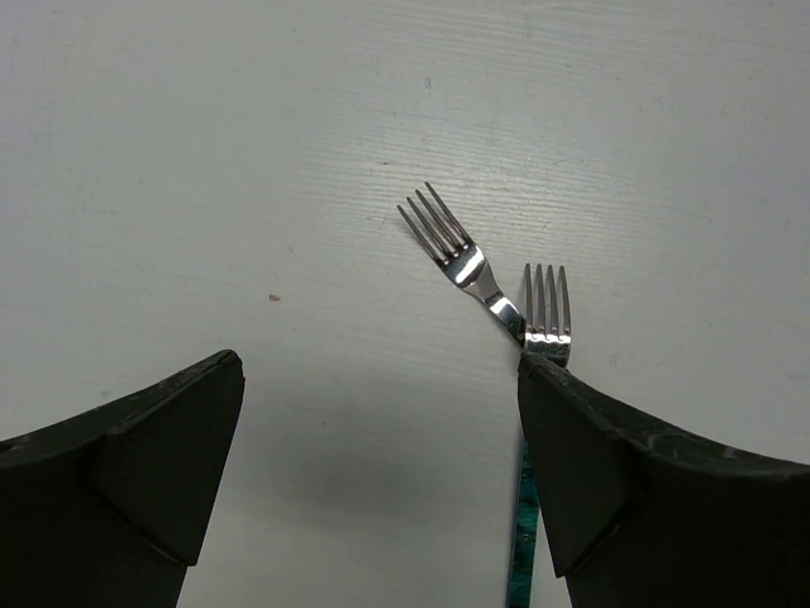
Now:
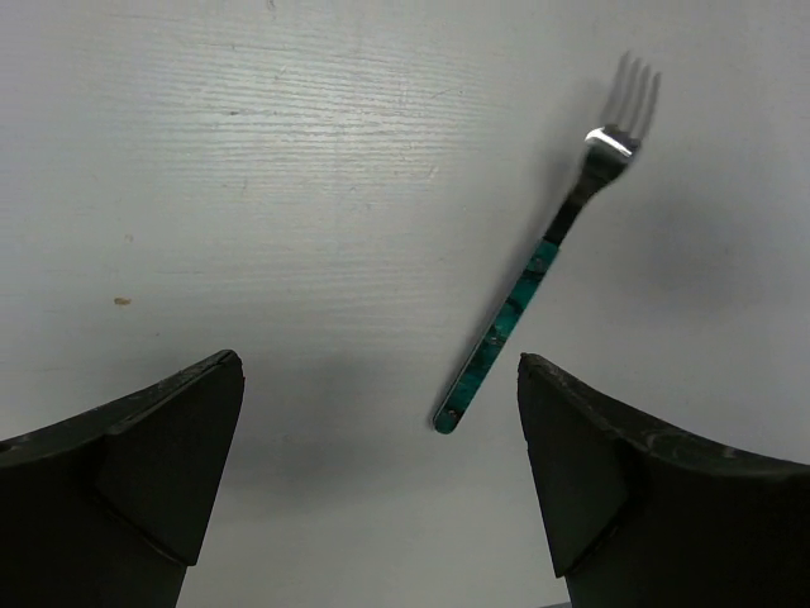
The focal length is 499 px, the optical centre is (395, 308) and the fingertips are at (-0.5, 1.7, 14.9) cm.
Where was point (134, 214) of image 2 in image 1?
[298, 232]
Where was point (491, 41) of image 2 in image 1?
[615, 120]
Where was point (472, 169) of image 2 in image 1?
[585, 228]
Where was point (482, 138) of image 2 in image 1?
[597, 202]
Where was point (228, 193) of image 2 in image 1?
[370, 224]
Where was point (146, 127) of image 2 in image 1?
[319, 168]
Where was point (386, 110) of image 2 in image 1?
[511, 171]
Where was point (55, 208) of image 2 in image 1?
[244, 220]
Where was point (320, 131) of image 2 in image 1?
[453, 183]
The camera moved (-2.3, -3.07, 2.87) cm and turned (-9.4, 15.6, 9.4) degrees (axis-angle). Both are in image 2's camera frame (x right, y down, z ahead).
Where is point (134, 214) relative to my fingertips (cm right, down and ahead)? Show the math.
Same point in image 1: (298, 232)
Lens distortion: small
With the camera's turn undone = (298, 232) rotated by (9.4, -15.6, -9.4) degrees = (117, 164)
Shift in y = 164 - 214 = -50 px
Pixels from centre = 164 - 308 = -144 px
Depth = (focal length * move down - pixels from centre * move ahead) / shift = (499 * (-3.07) - (-144) * 2.87) / (-50) = (-1531.93 - (-413.28)) / (-50) = -1118.65 / (-50) = 22.4 cm
Right of the camera = (x - centre x) * depth / focal length = (134 - 395) * 22.4 / 499 = -11.7 cm
Down from the camera = (y - centre y) * depth / focal length = (214 - 308) * 22.4 / 499 = -4.2 cm
Offset = (right, down, depth) - fingertips = (-11.7, -4.2, 22.4) - (-0.5, 1.7, 14.9) = (-11.2, -5.9, 7.5) cm
Between the fingers? no
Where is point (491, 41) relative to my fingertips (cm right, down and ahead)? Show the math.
Same point in image 1: (615, 120)
Lens distortion: small
With the camera's turn undone = (615, 120) rotated by (9.4, -15.6, -9.4) degrees = (439, 14)
Shift in x = 439 - 491 = -52 px
Pixels from centre = 439 - 395 = 44 px
Depth = (focal length * move right - pixels from centre * move ahead) / shift = (499 * (-2.3) - 44 * 2.87) / (-52) = (-1147.7 - 126.28) / (-52) = -1273.98 / (-52) = 24.5 cm
Right of the camera ≈ 4.8 cm
Down from the camera ≈ -13.2 cm
Offset = (right, down, depth) - fingertips = (4.8, -13.2, 24.5) - (-0.5, 1.7, 14.9) = (5.3, -14.9, 9.6) cm
Between the fingers? no
